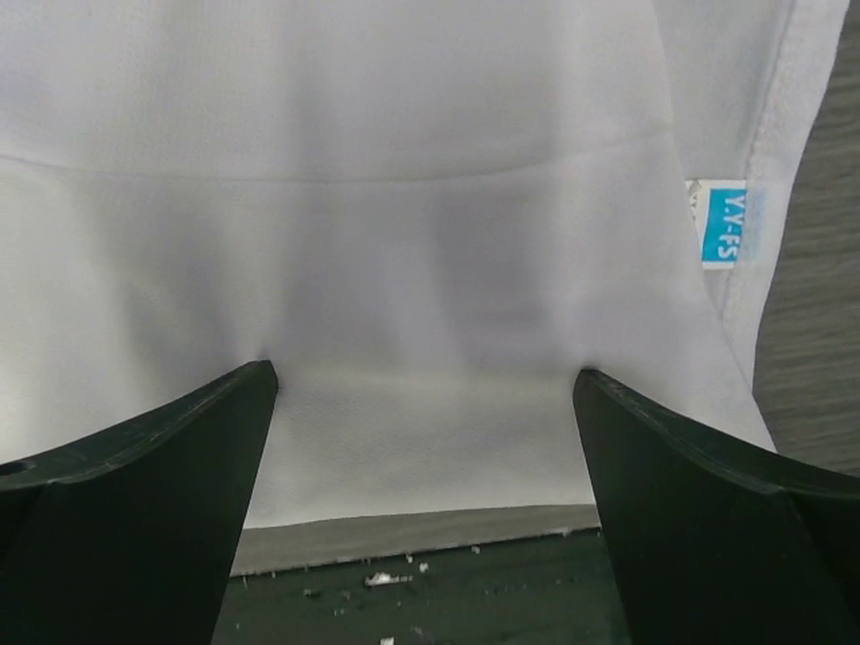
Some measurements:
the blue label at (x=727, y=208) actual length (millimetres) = 21
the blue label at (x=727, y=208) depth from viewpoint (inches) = 6
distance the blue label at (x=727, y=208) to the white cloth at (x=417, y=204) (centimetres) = 9
